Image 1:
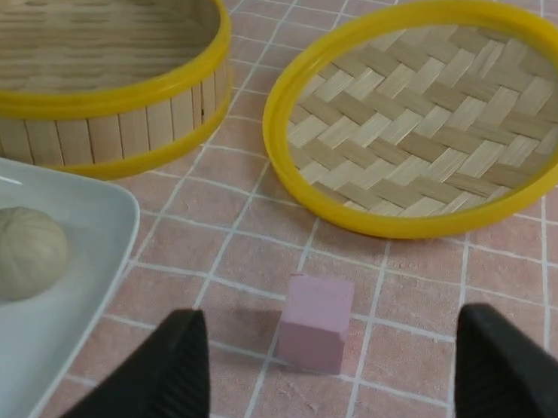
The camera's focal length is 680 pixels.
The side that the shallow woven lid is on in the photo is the right.
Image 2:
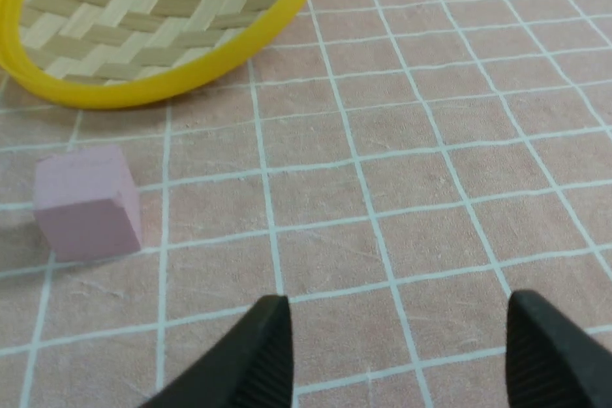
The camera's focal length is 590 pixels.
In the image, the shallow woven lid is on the left.
